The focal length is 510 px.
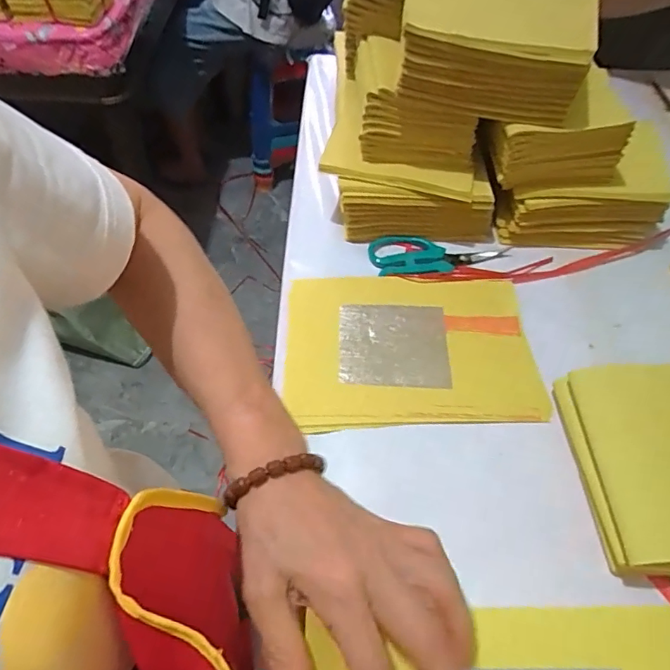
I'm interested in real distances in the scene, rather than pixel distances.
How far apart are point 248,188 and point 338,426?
176.4 cm

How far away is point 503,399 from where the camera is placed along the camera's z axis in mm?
457

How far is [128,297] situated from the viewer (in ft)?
1.046

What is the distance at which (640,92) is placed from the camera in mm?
775

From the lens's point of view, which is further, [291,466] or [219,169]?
[219,169]

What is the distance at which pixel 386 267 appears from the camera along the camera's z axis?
0.539 metres

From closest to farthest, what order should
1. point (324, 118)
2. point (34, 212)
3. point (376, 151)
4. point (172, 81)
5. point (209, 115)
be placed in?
point (34, 212) → point (376, 151) → point (324, 118) → point (172, 81) → point (209, 115)

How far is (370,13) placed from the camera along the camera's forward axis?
0.541 meters

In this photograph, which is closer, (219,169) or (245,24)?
(245,24)

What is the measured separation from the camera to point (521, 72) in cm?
44.0

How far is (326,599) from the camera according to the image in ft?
0.736

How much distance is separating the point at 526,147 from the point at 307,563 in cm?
43.9

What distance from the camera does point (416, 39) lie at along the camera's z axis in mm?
429

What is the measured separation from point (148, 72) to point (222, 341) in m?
1.791

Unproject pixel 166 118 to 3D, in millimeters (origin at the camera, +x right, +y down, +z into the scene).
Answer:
(-612, -785, 1841)

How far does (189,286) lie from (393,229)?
1.000 feet

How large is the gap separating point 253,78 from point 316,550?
5.882ft

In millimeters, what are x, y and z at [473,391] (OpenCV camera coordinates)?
(125, 51, 459)

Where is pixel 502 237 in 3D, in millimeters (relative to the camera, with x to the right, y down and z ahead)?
(190, -111, 578)

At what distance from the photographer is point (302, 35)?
60.85 inches

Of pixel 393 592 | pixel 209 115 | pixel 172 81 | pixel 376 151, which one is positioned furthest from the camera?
pixel 209 115

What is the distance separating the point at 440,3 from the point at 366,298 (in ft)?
1.092

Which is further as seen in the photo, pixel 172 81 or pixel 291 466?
pixel 172 81
